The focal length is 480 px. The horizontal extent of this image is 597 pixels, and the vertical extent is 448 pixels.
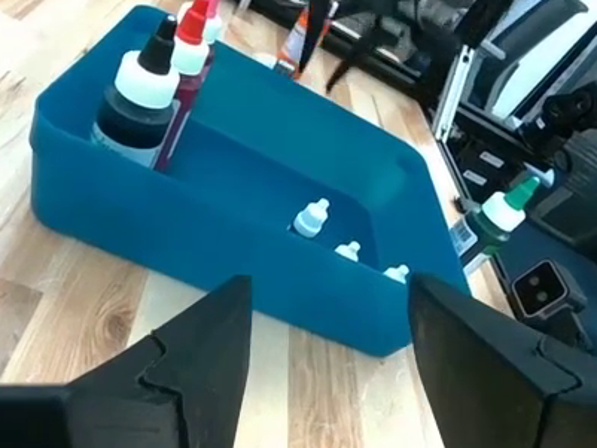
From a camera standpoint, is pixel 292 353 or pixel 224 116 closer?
pixel 292 353

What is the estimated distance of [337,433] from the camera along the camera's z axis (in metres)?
0.26

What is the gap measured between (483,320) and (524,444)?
21 millimetres

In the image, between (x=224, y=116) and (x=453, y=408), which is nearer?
(x=453, y=408)

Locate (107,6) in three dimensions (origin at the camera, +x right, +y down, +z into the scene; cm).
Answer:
(-18.7, -21.3, 46.3)

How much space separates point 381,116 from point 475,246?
325 millimetres

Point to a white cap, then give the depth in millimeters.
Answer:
[503,216], 347 millimeters

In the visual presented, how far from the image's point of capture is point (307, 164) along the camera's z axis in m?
0.42

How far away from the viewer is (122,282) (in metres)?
0.25

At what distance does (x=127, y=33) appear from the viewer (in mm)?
320

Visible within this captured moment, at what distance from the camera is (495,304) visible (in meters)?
0.44

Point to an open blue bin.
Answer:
(228, 197)

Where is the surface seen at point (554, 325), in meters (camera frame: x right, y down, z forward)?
(0.216, 0.085, 0.410)

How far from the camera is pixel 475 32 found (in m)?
0.71

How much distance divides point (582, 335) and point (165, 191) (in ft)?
1.15

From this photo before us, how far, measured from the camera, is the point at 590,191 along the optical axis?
163.9 centimetres

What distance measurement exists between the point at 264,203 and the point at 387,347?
0.14 m

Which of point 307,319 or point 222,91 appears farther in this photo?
point 222,91

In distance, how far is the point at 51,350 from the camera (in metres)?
0.21
